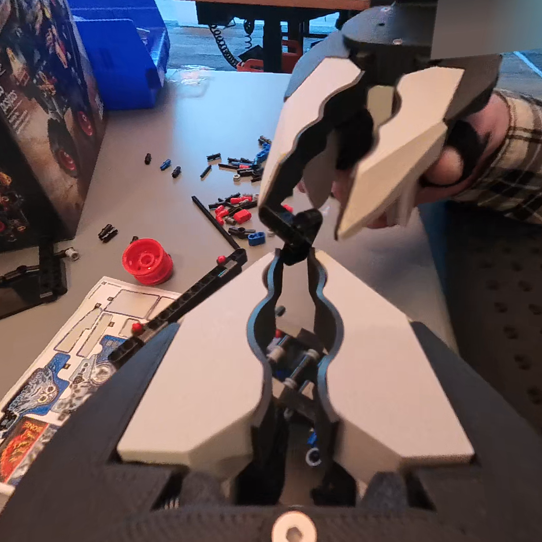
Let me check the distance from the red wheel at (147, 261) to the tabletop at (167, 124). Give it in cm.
27.9
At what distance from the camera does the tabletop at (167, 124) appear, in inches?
19.2
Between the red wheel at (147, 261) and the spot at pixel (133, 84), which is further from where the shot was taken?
spot at pixel (133, 84)
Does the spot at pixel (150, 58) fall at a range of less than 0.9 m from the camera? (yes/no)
yes
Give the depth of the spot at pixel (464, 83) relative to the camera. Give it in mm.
151
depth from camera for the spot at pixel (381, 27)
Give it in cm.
18.9
